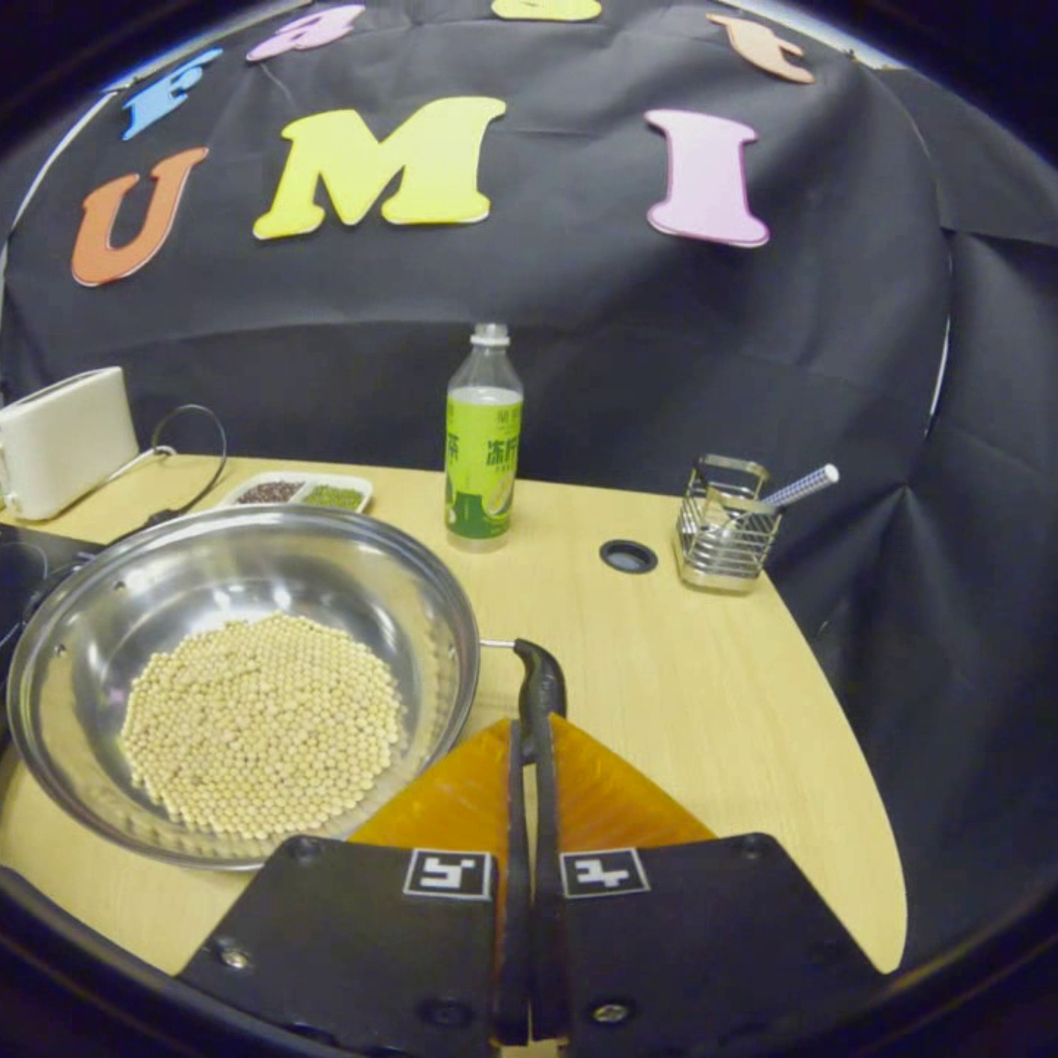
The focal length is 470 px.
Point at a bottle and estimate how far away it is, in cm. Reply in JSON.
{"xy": [482, 387], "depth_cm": 34.9}
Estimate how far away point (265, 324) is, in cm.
55.0
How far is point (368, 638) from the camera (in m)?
0.27
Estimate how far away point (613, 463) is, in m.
0.67
